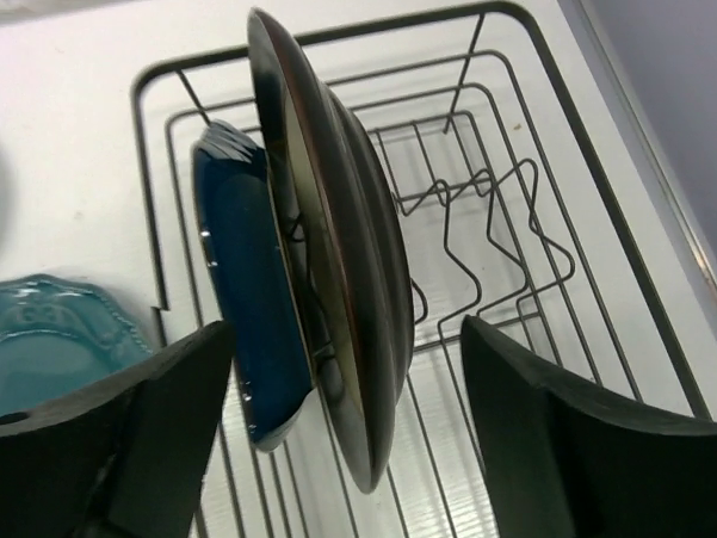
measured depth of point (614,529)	0.064 metres
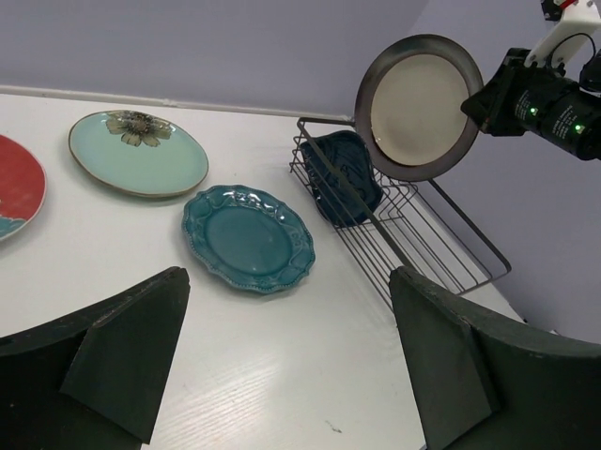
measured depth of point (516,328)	0.082 metres
